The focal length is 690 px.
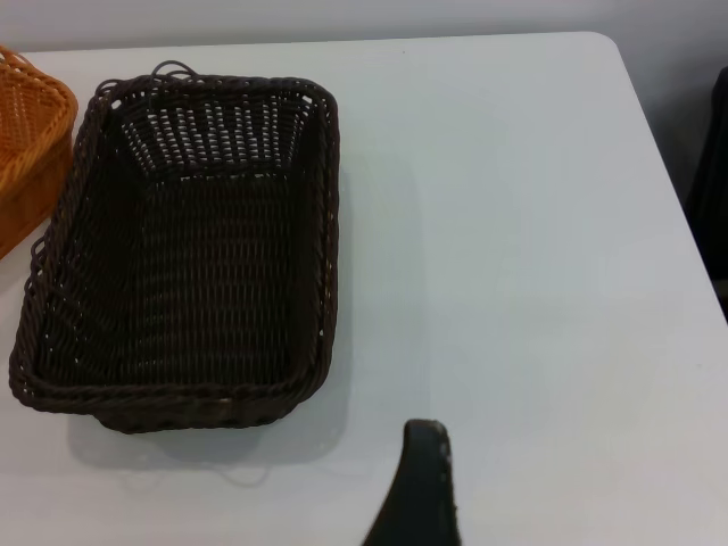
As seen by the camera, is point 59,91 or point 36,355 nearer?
point 36,355

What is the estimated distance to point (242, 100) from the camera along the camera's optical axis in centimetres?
59.0

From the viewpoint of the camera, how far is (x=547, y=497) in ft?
1.50

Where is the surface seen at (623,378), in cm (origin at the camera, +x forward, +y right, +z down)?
(50.7, 19.3, 7.2)

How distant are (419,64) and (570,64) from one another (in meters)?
0.15

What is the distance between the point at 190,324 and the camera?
539 mm

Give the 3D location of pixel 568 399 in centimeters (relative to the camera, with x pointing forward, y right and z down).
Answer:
(49.8, 15.0, 8.7)

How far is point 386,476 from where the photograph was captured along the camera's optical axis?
0.47 meters

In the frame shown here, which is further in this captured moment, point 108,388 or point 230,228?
point 230,228

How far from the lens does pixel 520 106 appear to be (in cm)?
67.7

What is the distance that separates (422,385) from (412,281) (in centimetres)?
9.2

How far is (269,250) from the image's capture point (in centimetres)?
58.0

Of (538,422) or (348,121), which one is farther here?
(348,121)

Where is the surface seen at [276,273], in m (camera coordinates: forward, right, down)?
(0.566, -0.066, -0.004)

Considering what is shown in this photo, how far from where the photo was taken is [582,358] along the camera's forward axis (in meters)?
0.52

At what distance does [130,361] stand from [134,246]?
0.354 ft

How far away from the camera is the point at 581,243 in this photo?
0.58m

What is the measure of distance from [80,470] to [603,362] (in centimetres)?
38.0

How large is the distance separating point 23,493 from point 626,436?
413 mm

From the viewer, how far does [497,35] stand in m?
0.75

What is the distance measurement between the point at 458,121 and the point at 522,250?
0.16 m
